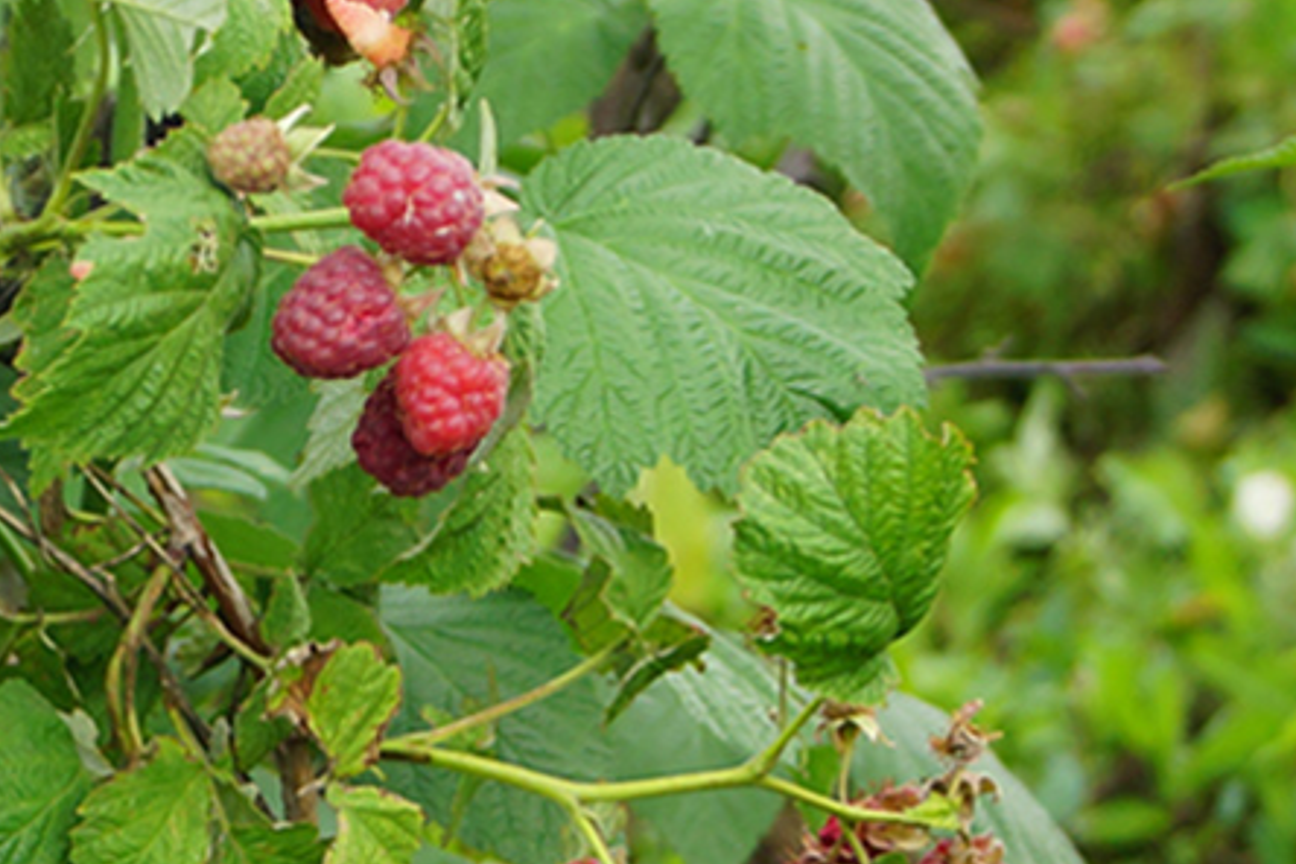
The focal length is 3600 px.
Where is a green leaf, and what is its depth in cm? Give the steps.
Pixel: (704, 310)
Edge pixels: (561, 275), (918, 360)
Apparent span = sqrt((918 - 561)^2 + (360 - 275)^2) = 367 px
Physical span: about 5.0 cm
Distance = focal length * physical span / apparent span = 3600 * 5.0 / 367 = 49.0 cm
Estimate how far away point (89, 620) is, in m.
0.486
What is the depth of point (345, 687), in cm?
45.4
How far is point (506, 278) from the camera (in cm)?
44.4
